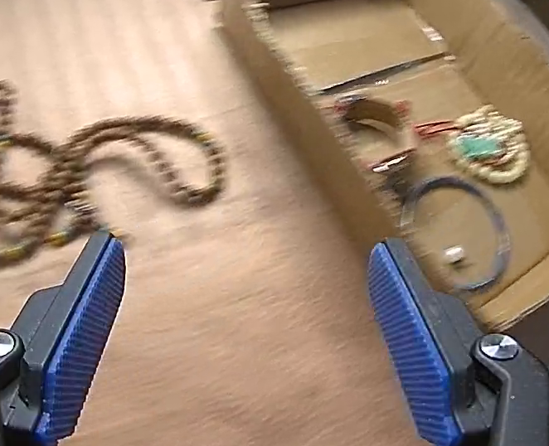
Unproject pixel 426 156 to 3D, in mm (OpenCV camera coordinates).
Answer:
(94, -39, 305)

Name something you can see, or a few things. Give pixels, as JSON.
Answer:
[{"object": "long brown wooden bead necklace", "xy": [67, 164]}]

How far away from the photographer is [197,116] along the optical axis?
287mm

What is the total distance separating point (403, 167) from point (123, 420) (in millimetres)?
193

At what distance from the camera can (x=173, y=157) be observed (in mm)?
272

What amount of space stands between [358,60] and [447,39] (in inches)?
3.29

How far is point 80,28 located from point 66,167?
0.373 feet

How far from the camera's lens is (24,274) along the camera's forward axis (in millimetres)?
223

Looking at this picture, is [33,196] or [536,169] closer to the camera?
[33,196]

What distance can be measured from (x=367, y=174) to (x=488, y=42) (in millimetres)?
186

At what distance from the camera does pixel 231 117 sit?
0.957ft

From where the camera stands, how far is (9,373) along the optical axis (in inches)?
2.96

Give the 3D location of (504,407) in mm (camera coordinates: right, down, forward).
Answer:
(35, 30, 71)

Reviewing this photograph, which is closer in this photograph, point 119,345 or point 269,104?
point 119,345

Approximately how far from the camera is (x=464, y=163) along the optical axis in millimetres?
303

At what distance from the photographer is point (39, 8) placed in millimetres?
297

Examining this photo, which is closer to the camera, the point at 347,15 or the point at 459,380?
the point at 459,380

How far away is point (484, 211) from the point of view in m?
0.293
